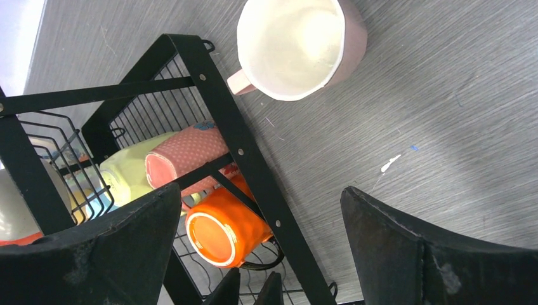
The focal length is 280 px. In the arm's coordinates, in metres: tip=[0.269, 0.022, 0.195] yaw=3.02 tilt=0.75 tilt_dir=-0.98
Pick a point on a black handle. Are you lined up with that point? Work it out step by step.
Black handle: pixel (251, 266)
Spot straight below the gripper: (350, 124)
Error right in the picture ≈ -0.112 m
Error up in the picture ≈ -0.215 m
Picture right, in the arm's axes = (cos(yaw), sin(yaw)) = (cos(3.02), sin(3.02)) = (-0.993, 0.121)
Picture up, in the arm's axes = (-sin(yaw), cos(yaw)) = (-0.121, -0.993)
Move = error right · picture right + error up · picture up = -0.112 · (-0.993, 0.121) + (-0.215) · (-0.121, -0.993) = (0.137, 0.200) m
Target = tip + move = (0.269, 0.022) + (0.137, 0.200) = (0.406, 0.222) m
Length of the move = √(0.137² + 0.200²) = 0.242 m
Lined up (within 0.02 m)? 0.242 ≥ 0.02, so no
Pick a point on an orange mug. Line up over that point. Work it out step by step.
Orange mug: pixel (226, 229)
Spot straight below the gripper: (350, 124)
Error right in the picture ≈ -0.090 m
Error up in the picture ≈ -0.101 m
Picture right, in the arm's axes = (cos(yaw), sin(yaw)) = (cos(3.02), sin(3.02)) = (-0.993, 0.121)
Picture up, in the arm's axes = (-sin(yaw), cos(yaw)) = (-0.121, -0.993)
Move = error right · picture right + error up · picture up = -0.090 · (-0.993, 0.121) + (-0.101) · (-0.121, -0.993) = (0.102, 0.089) m
Target = tip + move = (0.269, 0.022) + (0.102, 0.089) = (0.371, 0.111) m
Length of the move = √(0.102² + 0.089²) = 0.135 m
Already lined up (within 0.02 m)? 0.135 ≥ 0.02, so no
